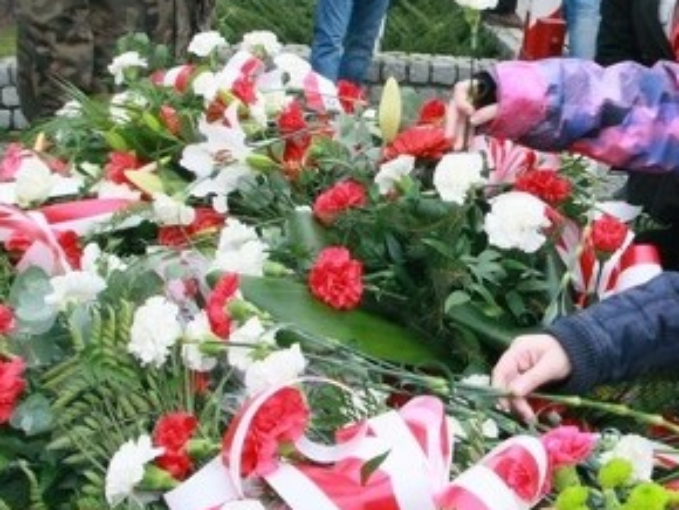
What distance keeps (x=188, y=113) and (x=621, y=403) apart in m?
1.03

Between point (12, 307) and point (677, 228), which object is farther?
point (677, 228)

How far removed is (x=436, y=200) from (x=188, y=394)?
21.2 inches

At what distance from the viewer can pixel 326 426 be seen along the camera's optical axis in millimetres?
1731

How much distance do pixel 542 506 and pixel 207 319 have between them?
49cm

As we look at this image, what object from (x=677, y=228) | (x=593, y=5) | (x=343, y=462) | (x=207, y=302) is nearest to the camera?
(x=343, y=462)

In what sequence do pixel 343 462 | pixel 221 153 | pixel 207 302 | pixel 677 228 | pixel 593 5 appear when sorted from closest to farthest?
pixel 343 462
pixel 207 302
pixel 221 153
pixel 677 228
pixel 593 5

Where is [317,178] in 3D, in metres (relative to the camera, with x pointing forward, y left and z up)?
(2.34, 0.04, 0.13)

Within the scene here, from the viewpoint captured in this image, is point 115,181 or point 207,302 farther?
point 115,181

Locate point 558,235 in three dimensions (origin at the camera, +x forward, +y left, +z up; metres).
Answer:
(2.17, -0.34, 0.03)

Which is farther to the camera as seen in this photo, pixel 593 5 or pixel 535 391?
pixel 593 5

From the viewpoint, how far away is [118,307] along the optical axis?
1882mm

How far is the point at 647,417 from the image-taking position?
6.11 feet

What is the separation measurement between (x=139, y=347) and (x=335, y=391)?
0.25m

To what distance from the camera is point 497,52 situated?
9.35m

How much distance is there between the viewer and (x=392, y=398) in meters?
1.86

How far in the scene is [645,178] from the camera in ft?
9.31

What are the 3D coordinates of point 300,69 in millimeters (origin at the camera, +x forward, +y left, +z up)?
(2802, 76, 368)

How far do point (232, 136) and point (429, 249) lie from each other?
0.50m

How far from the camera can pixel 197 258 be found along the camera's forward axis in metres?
2.08

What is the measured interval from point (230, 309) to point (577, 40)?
6759 mm

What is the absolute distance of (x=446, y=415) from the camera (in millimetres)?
1743

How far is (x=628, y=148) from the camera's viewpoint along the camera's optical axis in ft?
7.42
